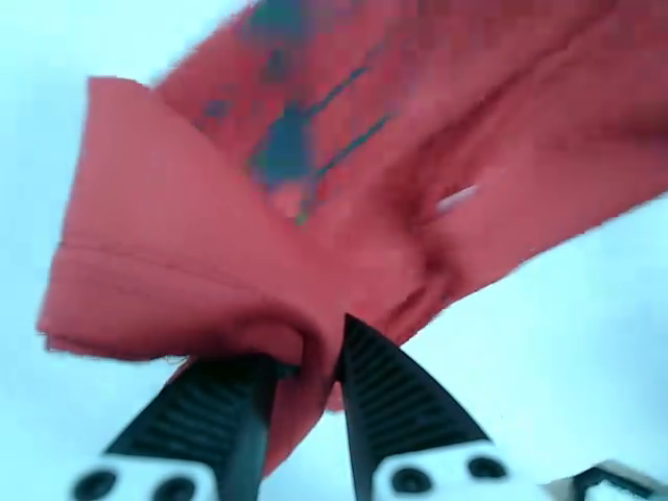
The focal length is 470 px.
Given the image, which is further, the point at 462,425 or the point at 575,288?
the point at 575,288

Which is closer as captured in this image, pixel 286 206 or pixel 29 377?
pixel 286 206

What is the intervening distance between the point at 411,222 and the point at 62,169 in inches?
5.66

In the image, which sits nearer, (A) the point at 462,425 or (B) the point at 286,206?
(A) the point at 462,425

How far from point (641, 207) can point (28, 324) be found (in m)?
0.277

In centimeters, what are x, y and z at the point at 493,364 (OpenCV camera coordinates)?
(7.7, 5.5, 22.9)

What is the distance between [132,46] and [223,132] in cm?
4.4

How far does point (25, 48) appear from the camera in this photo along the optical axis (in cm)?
17.2

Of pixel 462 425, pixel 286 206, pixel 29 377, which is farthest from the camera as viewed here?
pixel 29 377

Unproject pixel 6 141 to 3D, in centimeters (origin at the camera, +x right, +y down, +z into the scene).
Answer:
(-13.0, -4.3, 18.7)

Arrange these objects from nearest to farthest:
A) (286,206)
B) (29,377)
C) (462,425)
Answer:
(462,425) < (286,206) < (29,377)

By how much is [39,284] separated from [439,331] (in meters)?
0.185

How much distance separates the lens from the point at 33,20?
168mm

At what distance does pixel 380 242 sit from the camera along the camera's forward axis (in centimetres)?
19.6

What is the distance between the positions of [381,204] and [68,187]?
12.8 centimetres

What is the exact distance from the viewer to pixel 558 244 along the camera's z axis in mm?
200

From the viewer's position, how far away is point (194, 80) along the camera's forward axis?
16.8 cm

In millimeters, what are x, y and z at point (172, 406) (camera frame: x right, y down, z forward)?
(-31, 30, 91)

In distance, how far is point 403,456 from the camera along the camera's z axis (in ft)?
0.261

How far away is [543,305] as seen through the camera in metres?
0.216

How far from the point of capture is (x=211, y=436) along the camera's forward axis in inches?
3.33

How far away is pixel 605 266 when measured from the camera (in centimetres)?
20.8

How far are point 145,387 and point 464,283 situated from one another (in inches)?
6.49
